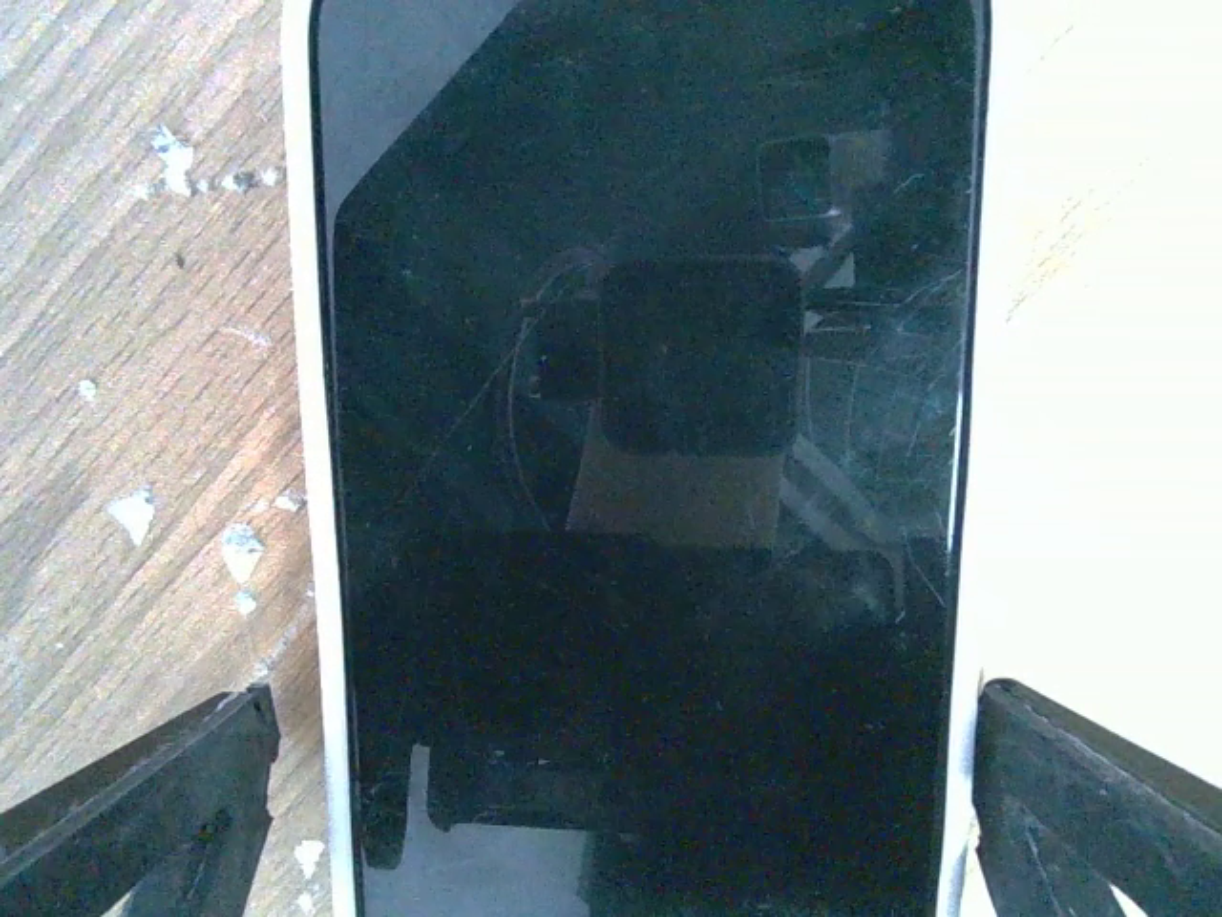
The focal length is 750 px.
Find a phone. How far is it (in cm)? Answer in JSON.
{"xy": [650, 480], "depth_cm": 8.3}
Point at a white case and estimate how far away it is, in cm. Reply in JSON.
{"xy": [302, 383], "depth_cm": 8.6}
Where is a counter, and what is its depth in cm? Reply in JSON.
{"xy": [155, 383], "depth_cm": 9.5}
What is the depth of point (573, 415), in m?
0.082
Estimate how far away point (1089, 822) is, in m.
0.066
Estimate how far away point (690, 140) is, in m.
0.078
